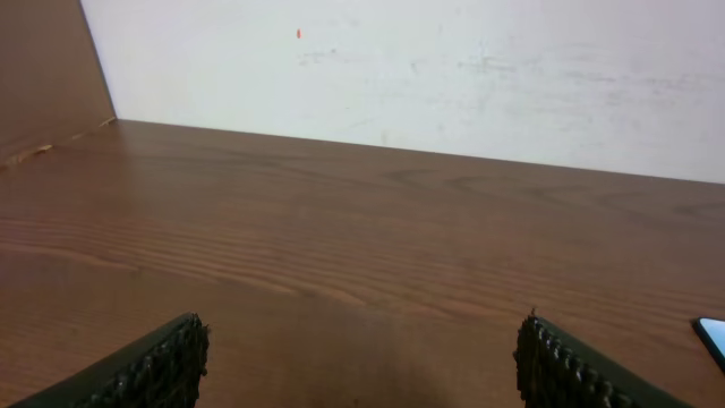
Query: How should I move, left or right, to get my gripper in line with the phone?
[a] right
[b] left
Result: a
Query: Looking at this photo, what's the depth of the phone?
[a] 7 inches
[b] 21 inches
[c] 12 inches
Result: c
